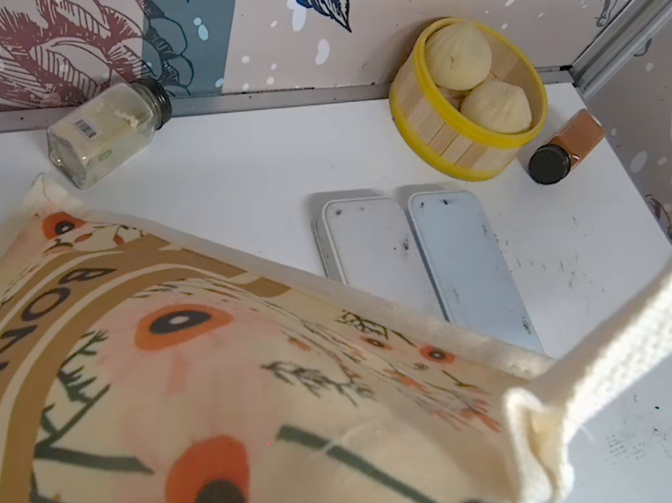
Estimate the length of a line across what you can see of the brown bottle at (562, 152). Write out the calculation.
True size ≈ 10.6 cm
Edges: (533, 179), (597, 122)
Size in the image = sqrt((597 - 533)^2 + (179 - 122)^2) = 86 px
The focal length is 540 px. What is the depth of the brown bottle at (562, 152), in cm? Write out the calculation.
Depth = focal length * true size / size in the image = 540 * 10.6 / 86 = 66.6 cm
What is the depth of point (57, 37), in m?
0.462
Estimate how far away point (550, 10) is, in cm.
67.9
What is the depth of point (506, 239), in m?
0.599
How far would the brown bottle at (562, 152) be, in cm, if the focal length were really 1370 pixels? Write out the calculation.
Depth = focal length * true size / size in the image = 1370 * 10.6 / 86 = 168.9 cm
